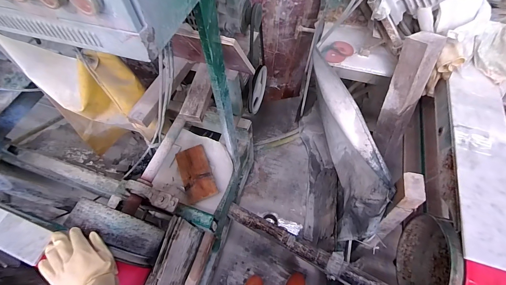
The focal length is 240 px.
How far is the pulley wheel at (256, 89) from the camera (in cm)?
102.2
